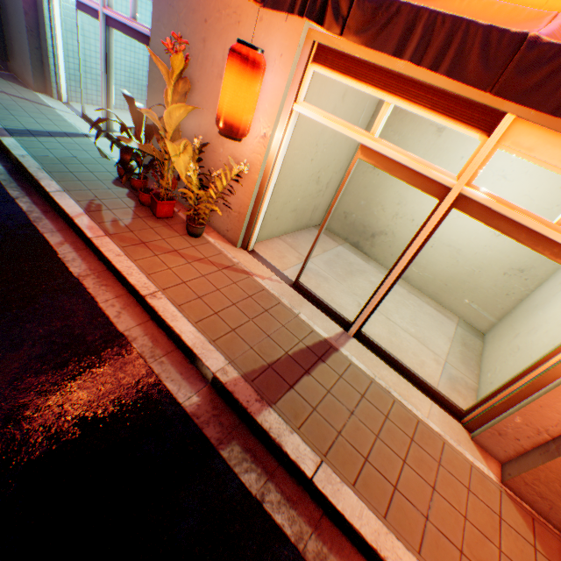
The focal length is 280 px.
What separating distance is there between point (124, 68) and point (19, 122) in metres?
4.07

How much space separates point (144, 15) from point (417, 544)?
12652 mm

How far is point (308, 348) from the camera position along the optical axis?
12.6ft

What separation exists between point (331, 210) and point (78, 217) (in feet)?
12.6

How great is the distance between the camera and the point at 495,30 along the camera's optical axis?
72.1 inches

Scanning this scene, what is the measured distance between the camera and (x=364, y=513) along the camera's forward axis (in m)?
2.51

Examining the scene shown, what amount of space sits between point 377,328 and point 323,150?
136 inches

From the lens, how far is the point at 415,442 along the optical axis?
327 centimetres

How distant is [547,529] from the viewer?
3002 mm

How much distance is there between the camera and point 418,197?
19.3ft

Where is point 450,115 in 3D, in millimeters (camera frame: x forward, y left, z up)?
(2881, -1751, 1697)

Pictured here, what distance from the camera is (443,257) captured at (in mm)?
5918

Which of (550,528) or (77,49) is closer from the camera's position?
(550,528)

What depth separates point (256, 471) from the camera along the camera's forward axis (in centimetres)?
265

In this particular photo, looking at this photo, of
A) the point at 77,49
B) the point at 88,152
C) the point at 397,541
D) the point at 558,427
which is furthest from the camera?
the point at 77,49

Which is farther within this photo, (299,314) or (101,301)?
(299,314)

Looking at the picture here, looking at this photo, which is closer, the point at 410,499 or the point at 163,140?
the point at 410,499

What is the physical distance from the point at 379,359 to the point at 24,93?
1075 cm

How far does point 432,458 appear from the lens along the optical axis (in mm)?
3186

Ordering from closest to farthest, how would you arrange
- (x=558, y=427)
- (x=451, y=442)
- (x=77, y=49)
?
(x=558, y=427) → (x=451, y=442) → (x=77, y=49)

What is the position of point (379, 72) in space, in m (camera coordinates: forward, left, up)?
(3.15, -1.11, 2.34)

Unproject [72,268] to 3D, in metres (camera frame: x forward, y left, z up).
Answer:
(3.75, 2.79, 0.16)

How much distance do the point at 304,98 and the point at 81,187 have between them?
409cm
